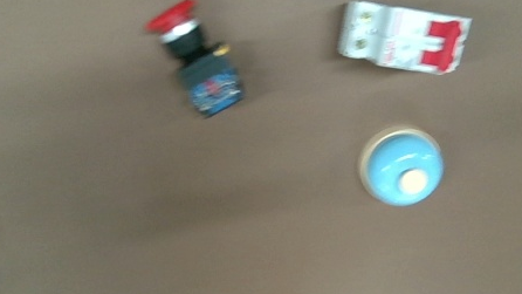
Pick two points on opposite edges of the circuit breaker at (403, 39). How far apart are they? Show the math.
Actual size: about 3.7 cm
Edges: (398, 69), (409, 8)
Apparent size = sqrt((409 - 398)^2 + (69 - 8)^2) = 62 px
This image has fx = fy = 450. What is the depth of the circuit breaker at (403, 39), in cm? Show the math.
Depth = focal length * actual size / apparent size = 450 * 3.7 / 62 = 26.9 cm
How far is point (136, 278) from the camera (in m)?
0.414
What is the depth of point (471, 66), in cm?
35.1
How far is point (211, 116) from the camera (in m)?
0.358
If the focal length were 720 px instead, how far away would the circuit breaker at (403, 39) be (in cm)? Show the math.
Depth = focal length * actual size / apparent size = 720 * 3.7 / 62 = 43.0 cm
